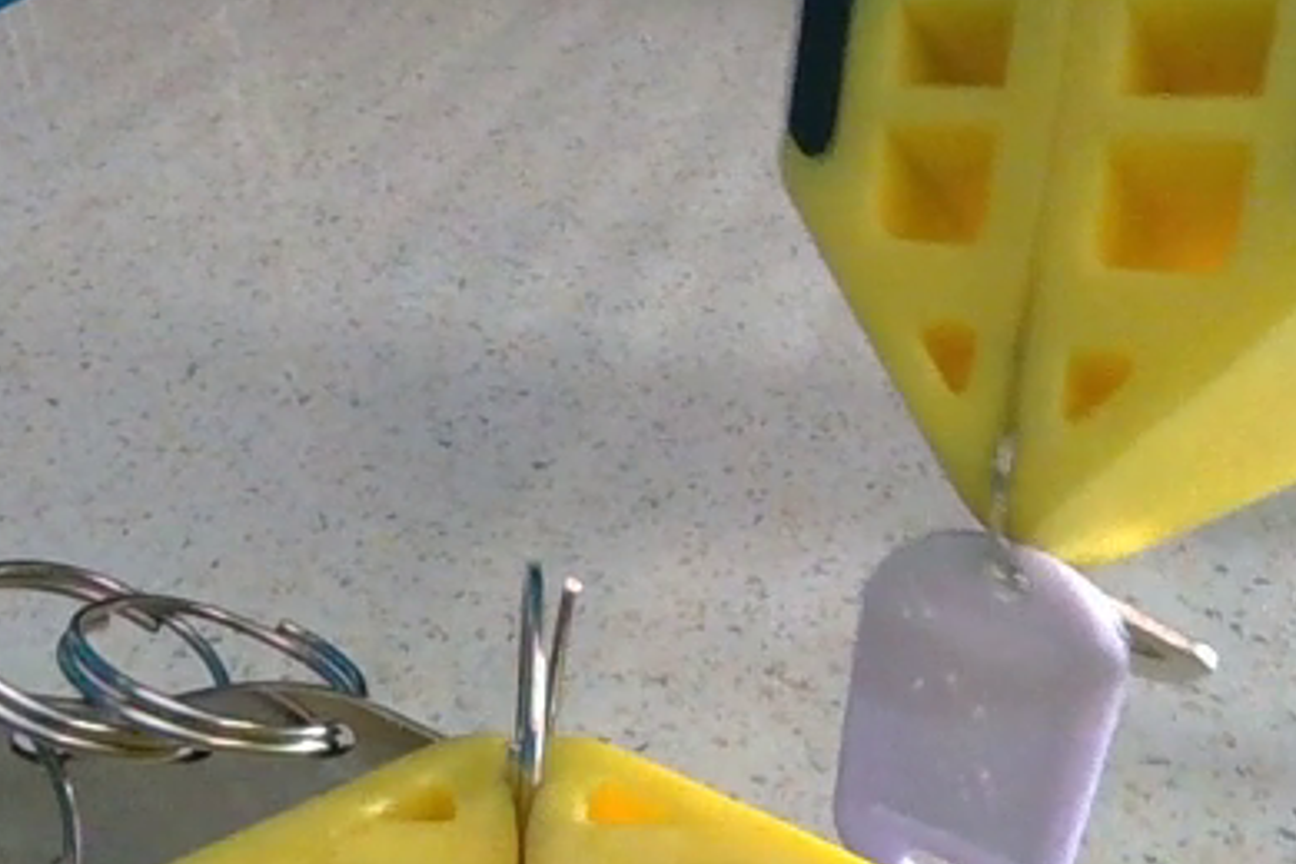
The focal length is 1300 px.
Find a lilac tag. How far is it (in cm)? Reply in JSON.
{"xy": [981, 726], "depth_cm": 10.9}
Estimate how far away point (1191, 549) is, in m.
0.364
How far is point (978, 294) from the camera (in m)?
0.106
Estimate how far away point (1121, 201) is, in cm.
10.1
